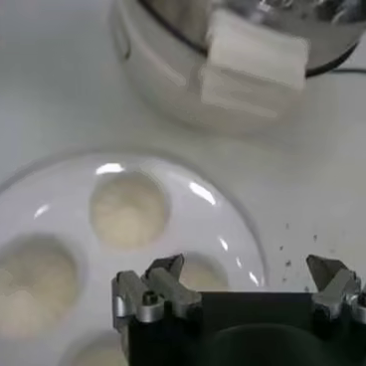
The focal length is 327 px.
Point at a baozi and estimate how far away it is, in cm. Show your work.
Location: (129, 210)
Edge pixels: (94, 231), (161, 191)
Apparent size = √((161 - 94)² + (231 - 191)²) = 78 px
Physical size ≈ 8.3 cm
Distance = focal length · physical size / apparent size = 327 · 8.3 / 78 = 34.8 cm
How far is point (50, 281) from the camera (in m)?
0.330
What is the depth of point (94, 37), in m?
0.405
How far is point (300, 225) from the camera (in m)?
0.427
